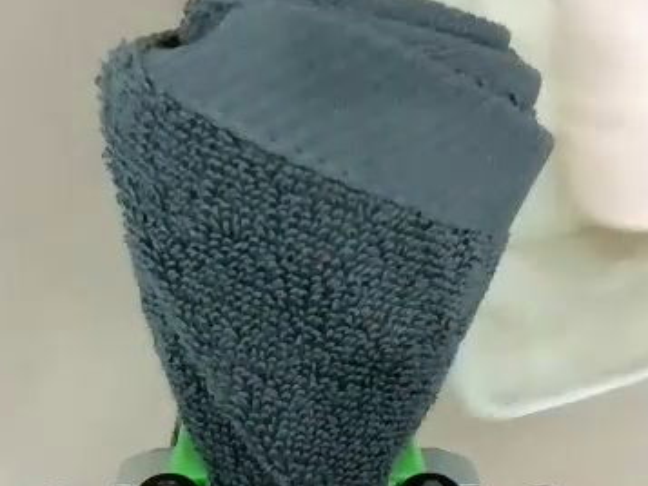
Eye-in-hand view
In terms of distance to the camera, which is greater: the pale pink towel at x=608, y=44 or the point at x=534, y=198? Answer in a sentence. My answer is the point at x=534, y=198.
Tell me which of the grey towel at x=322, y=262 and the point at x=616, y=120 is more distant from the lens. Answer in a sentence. The point at x=616, y=120 is farther.
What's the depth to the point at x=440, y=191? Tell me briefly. 95 mm from the camera.
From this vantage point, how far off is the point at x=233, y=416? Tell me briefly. Somewhere near 104 mm.
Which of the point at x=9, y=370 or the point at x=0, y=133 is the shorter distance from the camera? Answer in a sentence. The point at x=0, y=133 is closer.
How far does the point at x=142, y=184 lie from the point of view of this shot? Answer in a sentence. I'd estimate 95 mm.
